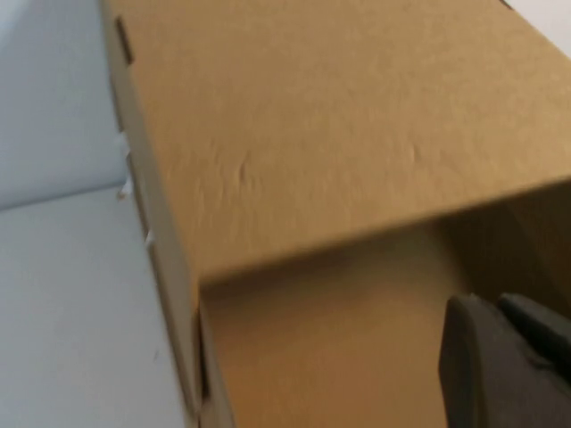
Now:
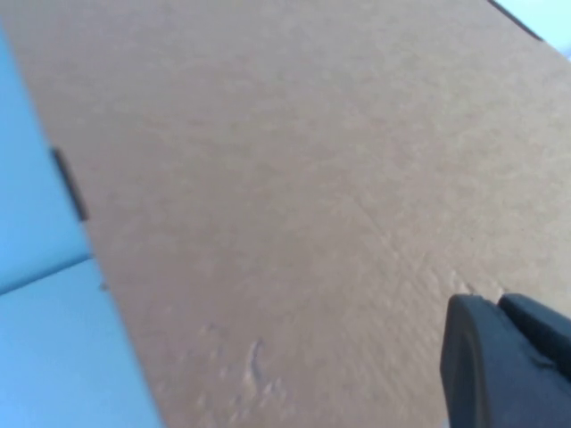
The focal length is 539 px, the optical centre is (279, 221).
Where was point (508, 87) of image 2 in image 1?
[477, 33]
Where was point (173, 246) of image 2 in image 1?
[196, 89]
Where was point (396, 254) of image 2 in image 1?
[365, 120]
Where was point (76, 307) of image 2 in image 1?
[92, 217]
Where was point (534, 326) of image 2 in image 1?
on the gripper
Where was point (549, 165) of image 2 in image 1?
[497, 85]
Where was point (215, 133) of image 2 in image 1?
[241, 27]
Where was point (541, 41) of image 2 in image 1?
[511, 10]
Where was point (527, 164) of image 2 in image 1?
[480, 82]
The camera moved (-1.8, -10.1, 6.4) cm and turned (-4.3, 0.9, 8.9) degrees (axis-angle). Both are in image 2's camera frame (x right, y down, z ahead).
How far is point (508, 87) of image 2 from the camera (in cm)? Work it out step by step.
Match in image 1: (477, 33)
Lens distortion: small
Corrected for the turn = (477, 33) rotated by (4.3, -0.9, -8.9) degrees = (438, -41)
Shift in y = -41 − 87 = -128 px
Pixels from centre = -41 − 221 = -262 px
Depth = (focal length × move down − pixels from centre × move ahead) / shift = (539 × (-10.1) − (-262) × 6.4) / (-128) = (-5443.9 − (-1676.8)) / (-128) = -3767.1 / (-128) = 29.4 cm
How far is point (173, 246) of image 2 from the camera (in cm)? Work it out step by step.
Match in image 1: (196, 89)
Lens distortion: small
Corrected for the turn = (196, 89) rotated by (4.3, -0.9, -8.9) degrees = (162, 61)
Shift in y = 61 − 246 = -185 px
Pixels from centre = 61 − 221 = -160 px
Depth = (focal length × move down − pixels from centre × move ahead) / shift = (539 × (-10.1) − (-160) × 6.4) / (-185) = (-5443.9 − (-1024)) / (-185) = -4419.9 / (-185) = 23.9 cm
